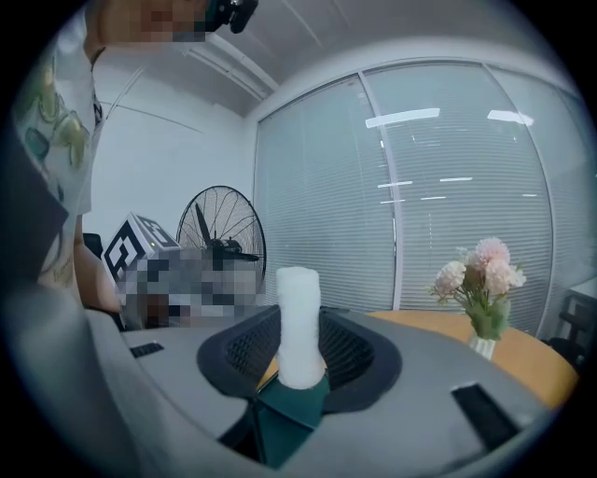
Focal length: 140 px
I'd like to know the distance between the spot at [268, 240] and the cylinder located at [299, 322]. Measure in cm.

Around 104.2 cm.

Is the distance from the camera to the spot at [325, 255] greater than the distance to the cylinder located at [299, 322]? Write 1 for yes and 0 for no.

1

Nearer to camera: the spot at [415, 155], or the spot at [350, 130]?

The spot at [415, 155].

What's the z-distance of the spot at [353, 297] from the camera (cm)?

Around 73.0 cm.

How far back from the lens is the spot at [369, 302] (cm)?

Around 67.6 cm.

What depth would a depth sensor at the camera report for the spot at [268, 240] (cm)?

Around 111.3 cm.

